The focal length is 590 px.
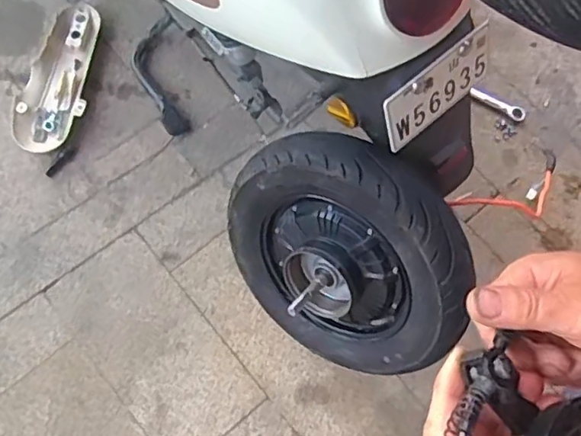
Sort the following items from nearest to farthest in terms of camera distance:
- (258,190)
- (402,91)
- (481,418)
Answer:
(481,418) → (402,91) → (258,190)

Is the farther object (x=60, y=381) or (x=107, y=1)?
(x=107, y=1)

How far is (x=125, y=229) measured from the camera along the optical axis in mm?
1096

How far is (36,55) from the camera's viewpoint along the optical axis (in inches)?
46.34

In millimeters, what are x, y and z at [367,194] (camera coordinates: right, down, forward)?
(99, -30, 751)

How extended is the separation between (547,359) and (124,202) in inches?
36.13

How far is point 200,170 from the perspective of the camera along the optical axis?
113.6 centimetres

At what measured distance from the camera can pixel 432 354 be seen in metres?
0.81

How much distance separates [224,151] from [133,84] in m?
0.23

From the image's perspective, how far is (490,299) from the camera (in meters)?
0.31

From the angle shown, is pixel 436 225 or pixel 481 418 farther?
pixel 436 225

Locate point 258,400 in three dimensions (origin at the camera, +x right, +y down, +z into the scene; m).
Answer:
(-0.055, 0.315, 1.014)

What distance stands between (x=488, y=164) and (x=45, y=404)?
0.92 meters

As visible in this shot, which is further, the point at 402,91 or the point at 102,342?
the point at 102,342

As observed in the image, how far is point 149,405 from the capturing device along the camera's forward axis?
100.5 centimetres

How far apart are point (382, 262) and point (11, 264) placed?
688 mm

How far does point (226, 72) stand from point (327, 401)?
1.897ft

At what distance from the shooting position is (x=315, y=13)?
0.62m

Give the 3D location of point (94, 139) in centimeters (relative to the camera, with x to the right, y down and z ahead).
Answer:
(-37.9, -15.2, 113.2)

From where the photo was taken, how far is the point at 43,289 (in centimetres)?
106.1

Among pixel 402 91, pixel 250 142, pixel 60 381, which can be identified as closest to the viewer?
pixel 402 91

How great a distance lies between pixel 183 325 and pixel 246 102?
1.337ft

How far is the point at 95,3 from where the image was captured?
1.19 m
